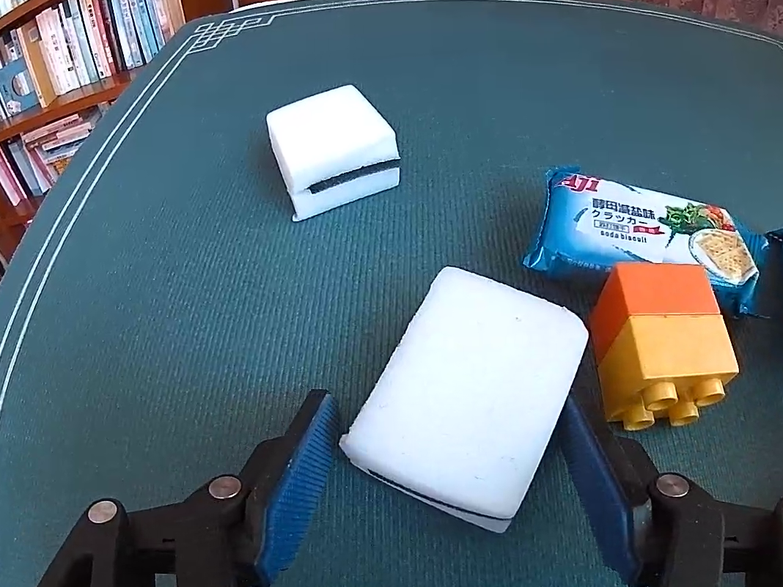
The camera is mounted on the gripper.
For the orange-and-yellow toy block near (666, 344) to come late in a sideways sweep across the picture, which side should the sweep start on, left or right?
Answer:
left
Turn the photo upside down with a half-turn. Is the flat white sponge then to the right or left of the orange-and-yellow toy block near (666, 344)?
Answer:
right
